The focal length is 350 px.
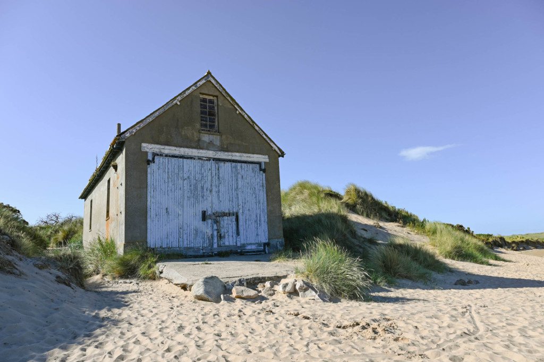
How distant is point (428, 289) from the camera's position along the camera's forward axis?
29.2 feet

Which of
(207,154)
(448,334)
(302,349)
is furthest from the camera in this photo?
(207,154)

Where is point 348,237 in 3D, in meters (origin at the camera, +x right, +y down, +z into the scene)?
(2.92, 2.16, 13.17)

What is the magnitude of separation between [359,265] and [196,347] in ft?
17.6

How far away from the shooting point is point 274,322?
5148mm

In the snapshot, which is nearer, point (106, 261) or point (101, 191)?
point (106, 261)

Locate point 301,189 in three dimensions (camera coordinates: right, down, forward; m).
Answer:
(1.61, 0.46, 18.83)

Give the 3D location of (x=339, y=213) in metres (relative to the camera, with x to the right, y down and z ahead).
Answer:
(2.83, 1.38, 14.45)

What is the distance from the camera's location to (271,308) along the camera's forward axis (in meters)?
5.89

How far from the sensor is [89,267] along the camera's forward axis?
33.8 feet

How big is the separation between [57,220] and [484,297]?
25473 mm

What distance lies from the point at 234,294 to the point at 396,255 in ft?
19.3

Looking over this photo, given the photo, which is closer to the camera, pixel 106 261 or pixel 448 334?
pixel 448 334

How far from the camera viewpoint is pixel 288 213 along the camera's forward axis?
51.5ft

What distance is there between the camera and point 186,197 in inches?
429

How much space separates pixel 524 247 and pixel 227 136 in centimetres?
2264

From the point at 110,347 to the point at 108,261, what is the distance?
573 centimetres

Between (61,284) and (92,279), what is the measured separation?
2.89 metres

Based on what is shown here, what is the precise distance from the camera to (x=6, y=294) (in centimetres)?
502

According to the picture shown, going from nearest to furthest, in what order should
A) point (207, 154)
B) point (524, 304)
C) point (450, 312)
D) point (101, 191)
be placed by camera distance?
point (450, 312) < point (524, 304) < point (207, 154) < point (101, 191)

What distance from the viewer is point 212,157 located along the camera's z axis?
11.5 metres

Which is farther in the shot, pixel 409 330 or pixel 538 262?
pixel 538 262

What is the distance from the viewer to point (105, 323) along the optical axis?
5008 millimetres
